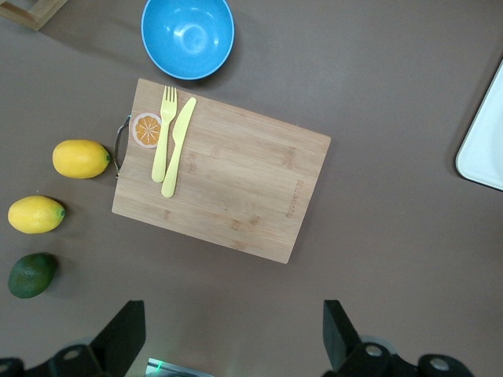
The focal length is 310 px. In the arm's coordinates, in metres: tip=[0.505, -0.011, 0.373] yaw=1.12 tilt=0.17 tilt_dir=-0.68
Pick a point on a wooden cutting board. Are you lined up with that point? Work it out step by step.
Wooden cutting board: pixel (250, 165)
Going straight down, the gripper lands at: (256, 174)
Gap right in the picture ≈ -0.010 m
Gap up in the picture ≈ 0.015 m
Picture right, in the arm's axes = (cos(yaw), sin(yaw)) = (cos(1.12), sin(1.12)) = (0.436, 0.900)
Picture up, in the arm's axes = (-sin(yaw), cos(yaw)) = (-0.900, 0.436)
Move = gap right × picture right + gap up × picture up = -0.010 × (0.436, 0.900) + 0.015 × (-0.900, 0.436) = (-0.018, -0.002) m
New position = tip + move = (0.505, -0.011) + (-0.018, -0.002) = (0.487, -0.013) m
Distance to move = √((-0.018)² + (-0.002)²) = 0.018 m
Lined up (within 0.02 m)? 0.018 < 0.02, so yes
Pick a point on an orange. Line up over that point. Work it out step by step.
Orange: pixel (147, 122)
Going straight down, the gripper lands at: (256, 174)
Gap right in the picture ≈ -0.178 m
Gap up in the picture ≈ 0.090 m
Picture right, in the arm's axes = (cos(yaw), sin(yaw)) = (cos(1.12), sin(1.12)) = (0.436, 0.900)
Picture up, in the arm's axes = (-sin(yaw), cos(yaw)) = (-0.900, 0.436)
Move = gap right × picture right + gap up × picture up = -0.178 × (0.436, 0.900) + 0.090 × (-0.900, 0.436) = (-0.159, -0.121) m
New position = tip + move = (0.505, -0.011) + (-0.159, -0.121) = (0.346, -0.132) m
Distance to move = √((-0.159)² + (-0.121)²) = 0.200 m
Lined up already (within 0.02 m)? 0.200 ≥ 0.02, so no
